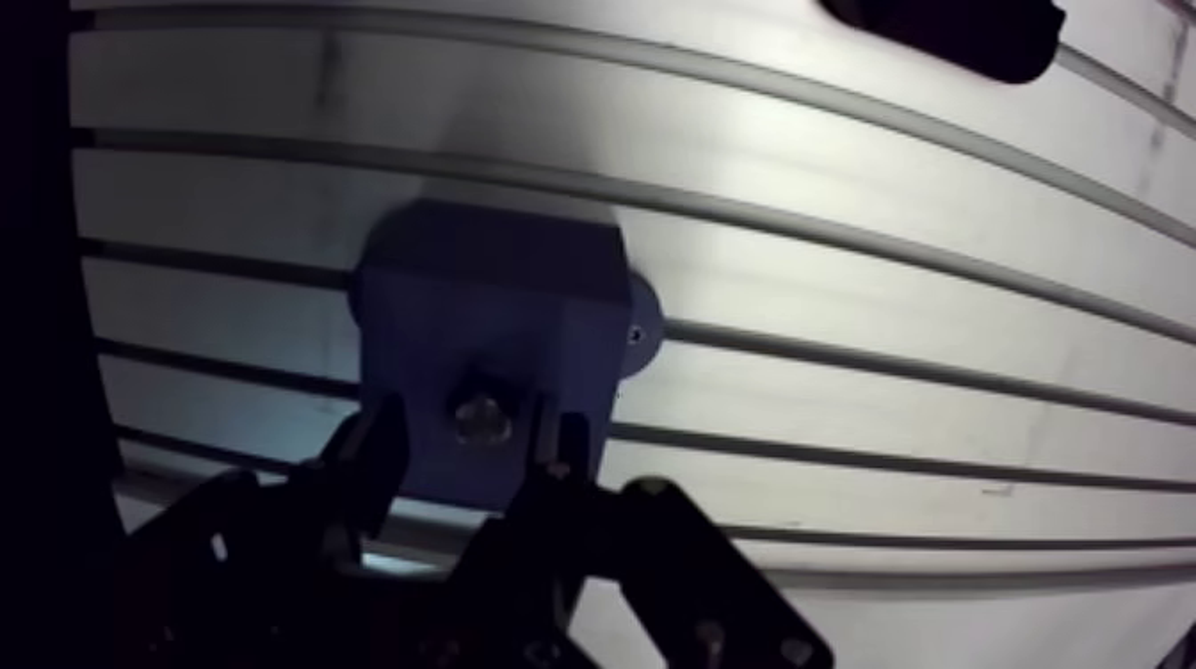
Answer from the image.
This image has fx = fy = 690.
gripper opening for the small metallic bolt at (479, 417) - 1.6 centimeters
